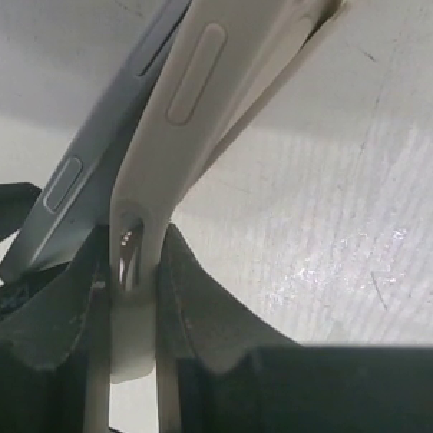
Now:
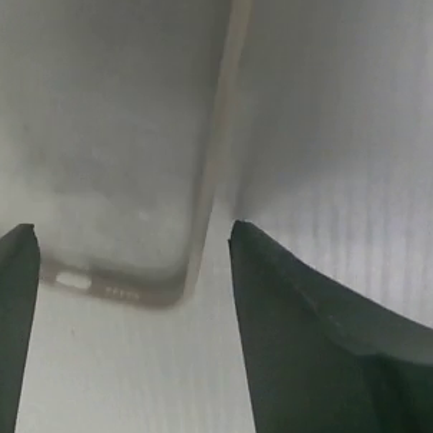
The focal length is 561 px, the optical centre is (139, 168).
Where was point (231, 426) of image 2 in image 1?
out of view
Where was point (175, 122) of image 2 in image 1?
out of view
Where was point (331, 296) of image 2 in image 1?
on the gripper
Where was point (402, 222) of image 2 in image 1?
out of view
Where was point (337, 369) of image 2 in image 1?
on the gripper
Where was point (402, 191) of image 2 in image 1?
out of view
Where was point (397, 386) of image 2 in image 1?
on the gripper
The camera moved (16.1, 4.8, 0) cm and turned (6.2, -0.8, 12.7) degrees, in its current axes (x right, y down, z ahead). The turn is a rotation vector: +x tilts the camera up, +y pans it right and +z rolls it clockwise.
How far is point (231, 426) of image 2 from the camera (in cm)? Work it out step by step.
In image 1: out of view, so can't triangulate
Depth ≈ 20.4 cm
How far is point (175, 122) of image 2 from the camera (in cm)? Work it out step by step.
In image 1: out of view, so can't triangulate
Depth ≈ 14.6 cm
